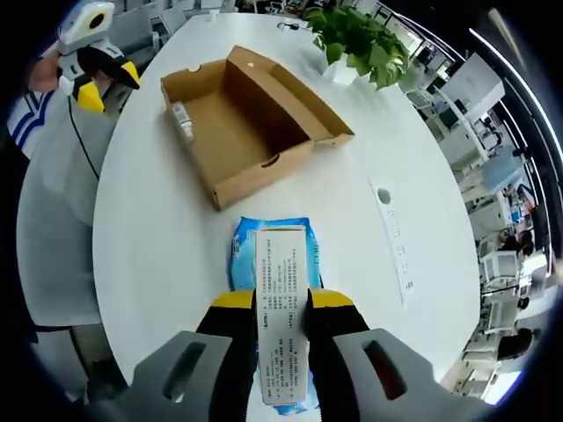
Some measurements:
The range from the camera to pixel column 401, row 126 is 528 millimeters.
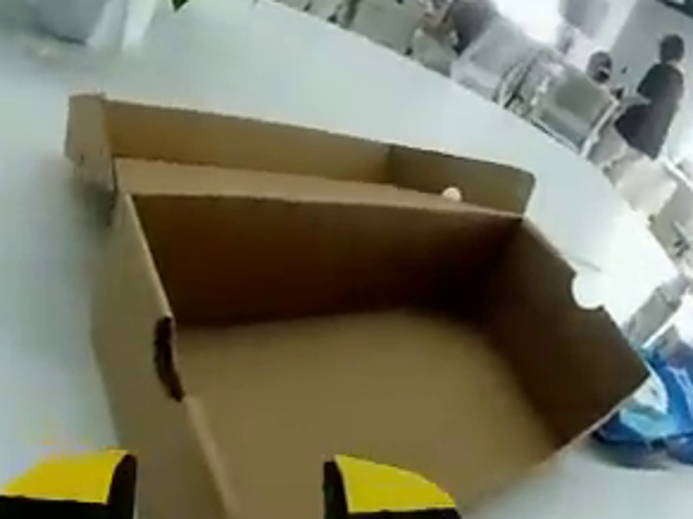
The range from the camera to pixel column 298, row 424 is 247 millimeters.
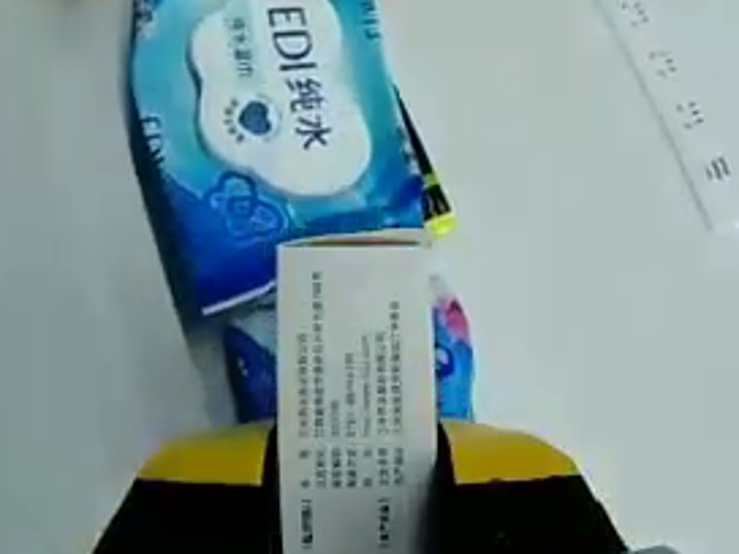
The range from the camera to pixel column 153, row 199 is 253 millimeters.
